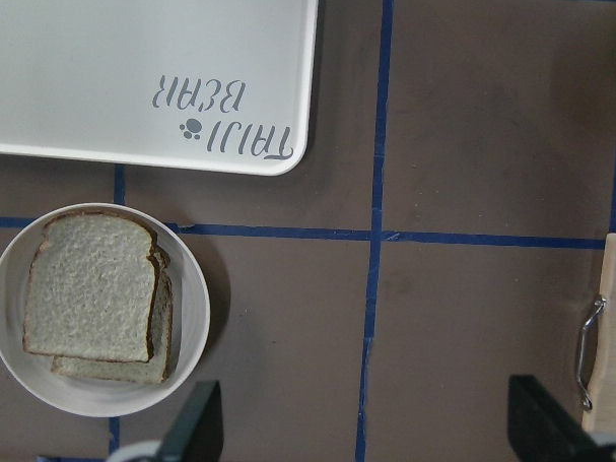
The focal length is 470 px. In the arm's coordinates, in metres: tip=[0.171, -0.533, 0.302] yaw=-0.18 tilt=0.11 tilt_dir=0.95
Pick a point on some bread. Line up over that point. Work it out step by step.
Bread: at (95, 266)
Spot straight below the gripper: (326, 274)
Gap right in the image ≈ -0.198 m
Gap up in the image ≈ 0.018 m
Image right, in the arm's axes = (cos(yaw), sin(yaw)) = (cos(-0.18), sin(-0.18)) = (0.984, -0.179)
Image up, in the arm's axes = (-sin(yaw), cos(yaw)) = (0.179, 0.984)
Move = gap right × image right + gap up × image up = -0.198 × (0.984, -0.179) + 0.018 × (0.179, 0.984) = (-0.192, 0.053) m
New position = tip + move = (0.171, -0.533) + (-0.192, 0.053) = (-0.021, -0.480) m
Length of the move = √((-0.192)² + 0.053²) = 0.199 m
Lined up before the move (within 0.02 m)? 0.199 ≥ 0.02, so no
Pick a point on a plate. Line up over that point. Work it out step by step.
Plate: at (73, 395)
Spot straight below the gripper: (326, 274)
Gap right in the image ≈ -0.241 m
Gap up in the image ≈ -0.107 m
Image right, in the arm's axes = (cos(yaw), sin(yaw)) = (cos(-0.18), sin(-0.18)) = (0.984, -0.179)
Image up, in the arm's axes = (-sin(yaw), cos(yaw)) = (0.179, 0.984)
Move = gap right × image right + gap up × image up = -0.241 × (0.984, -0.179) + (-0.107) × (0.179, 0.984) = (-0.256, -0.062) m
New position = tip + move = (0.171, -0.533) + (-0.256, -0.062) = (-0.085, -0.595) m
Length of the move = √((-0.256)² + (-0.062)²) = 0.263 m
Lined up before the move (within 0.02 m)? 0.263 ≥ 0.02, so no
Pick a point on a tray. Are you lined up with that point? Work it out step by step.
Tray: at (154, 70)
Spot straight below the gripper: (326, 274)
Gap right in the image ≈ -0.153 m
Gap up in the image ≈ 0.193 m
Image right, in the arm's axes = (cos(yaw), sin(yaw)) = (cos(-0.18), sin(-0.18)) = (0.984, -0.179)
Image up, in the arm's axes = (-sin(yaw), cos(yaw)) = (0.179, 0.984)
Move = gap right × image right + gap up × image up = -0.153 × (0.984, -0.179) + 0.193 × (0.179, 0.984) = (-0.116, 0.217) m
New position = tip + move = (0.171, -0.533) + (-0.116, 0.217) = (0.055, -0.316) m
Length of the move = √((-0.116)² + 0.217²) = 0.246 m
Lined up (within 0.02 m)? 0.246 ≥ 0.02, so no
